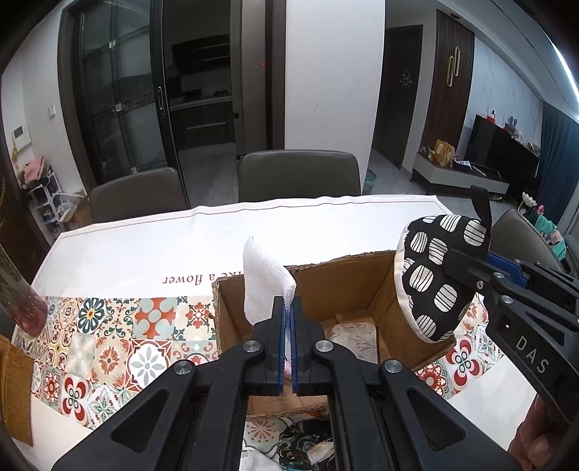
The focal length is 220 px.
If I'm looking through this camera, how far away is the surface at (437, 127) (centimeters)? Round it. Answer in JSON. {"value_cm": 190}
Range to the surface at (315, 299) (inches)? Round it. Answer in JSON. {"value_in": 12}
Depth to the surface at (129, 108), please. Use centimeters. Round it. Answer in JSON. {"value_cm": 99}
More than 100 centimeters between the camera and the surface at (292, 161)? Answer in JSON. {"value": false}
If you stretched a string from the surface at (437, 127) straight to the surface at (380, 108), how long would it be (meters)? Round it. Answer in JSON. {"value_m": 1.21}
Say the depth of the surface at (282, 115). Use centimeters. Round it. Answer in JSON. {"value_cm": 115}
